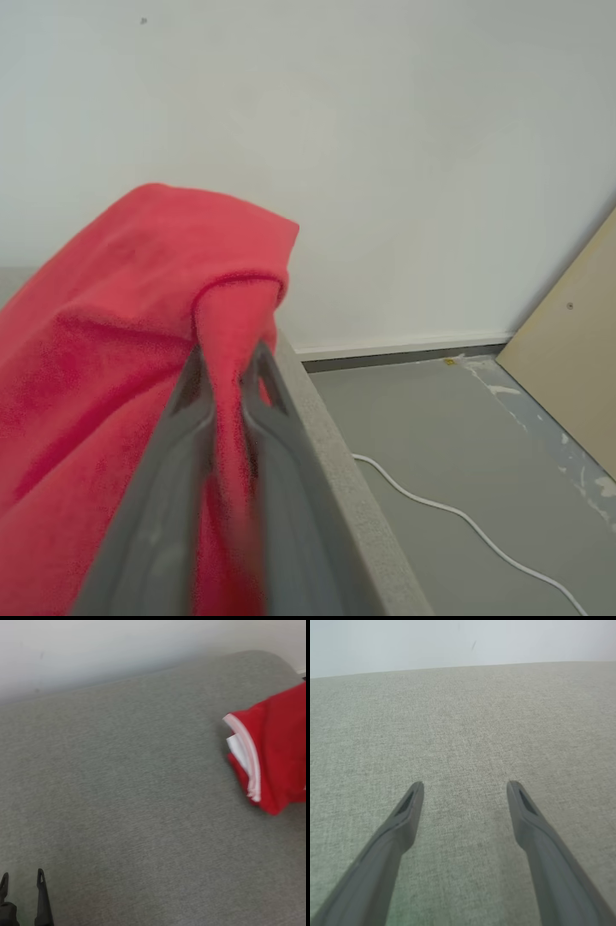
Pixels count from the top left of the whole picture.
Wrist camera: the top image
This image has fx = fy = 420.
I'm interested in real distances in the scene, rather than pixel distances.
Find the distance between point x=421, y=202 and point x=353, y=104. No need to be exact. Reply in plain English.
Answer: It comes to 19 centimeters.
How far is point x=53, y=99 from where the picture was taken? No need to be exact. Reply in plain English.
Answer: Maybe 40 centimeters.
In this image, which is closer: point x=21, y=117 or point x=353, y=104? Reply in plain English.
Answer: The nearer one is point x=21, y=117.
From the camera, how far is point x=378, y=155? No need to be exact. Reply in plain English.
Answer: Roughly 59 centimeters.
